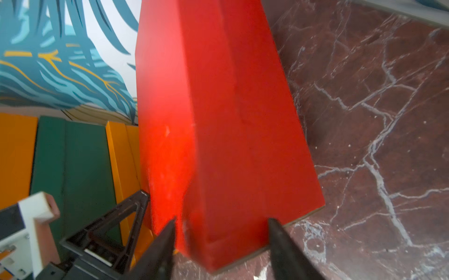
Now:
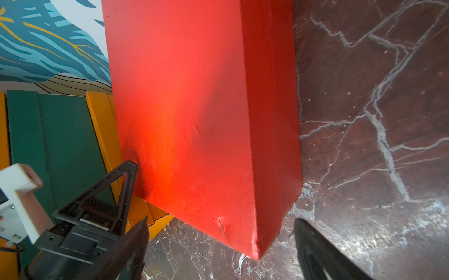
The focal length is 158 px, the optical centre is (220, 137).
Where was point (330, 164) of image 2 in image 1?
[337, 206]
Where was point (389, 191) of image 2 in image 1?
[393, 235]
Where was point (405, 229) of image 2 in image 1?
[413, 274]
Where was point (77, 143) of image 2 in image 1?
[93, 169]
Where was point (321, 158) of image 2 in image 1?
[329, 200]
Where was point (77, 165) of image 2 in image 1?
[91, 191]
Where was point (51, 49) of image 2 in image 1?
[84, 83]
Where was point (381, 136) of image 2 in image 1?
[380, 184]
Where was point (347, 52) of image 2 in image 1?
[345, 113]
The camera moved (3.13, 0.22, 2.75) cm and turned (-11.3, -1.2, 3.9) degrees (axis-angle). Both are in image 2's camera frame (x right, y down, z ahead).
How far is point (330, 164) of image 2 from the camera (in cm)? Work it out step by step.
In image 1: (337, 206)
Lens distortion: small
Corrected for the turn = (337, 206) rotated by (11.3, 1.2, -3.9) degrees = (338, 165)
Disparity in x = 338 − 330 = 8 px, too small to triangulate
Depth ≈ 17.3 cm
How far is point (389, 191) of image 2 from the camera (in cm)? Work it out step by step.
In image 1: (393, 235)
Lens distortion: small, but non-square pixels can throw off triangulation
Depth ≈ 14.5 cm
